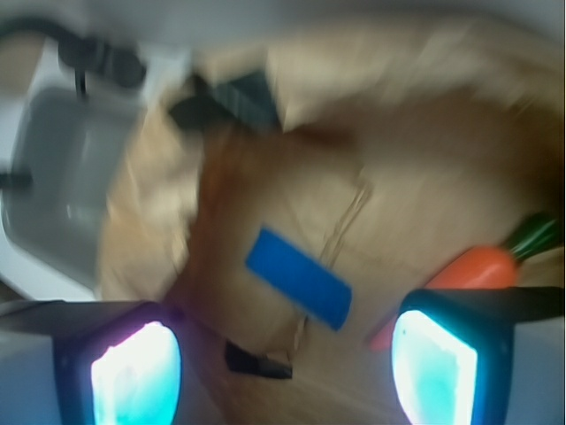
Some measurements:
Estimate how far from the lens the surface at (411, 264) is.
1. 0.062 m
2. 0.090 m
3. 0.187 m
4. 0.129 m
3. 0.187 m
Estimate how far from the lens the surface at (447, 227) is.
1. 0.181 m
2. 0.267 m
1. 0.181 m
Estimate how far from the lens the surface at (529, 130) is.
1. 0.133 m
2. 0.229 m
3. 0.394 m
1. 0.133 m
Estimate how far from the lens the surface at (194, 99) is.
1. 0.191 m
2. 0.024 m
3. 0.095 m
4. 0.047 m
3. 0.095 m
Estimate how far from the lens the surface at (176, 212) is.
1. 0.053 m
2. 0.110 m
2. 0.110 m
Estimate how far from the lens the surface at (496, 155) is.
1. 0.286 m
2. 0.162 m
2. 0.162 m
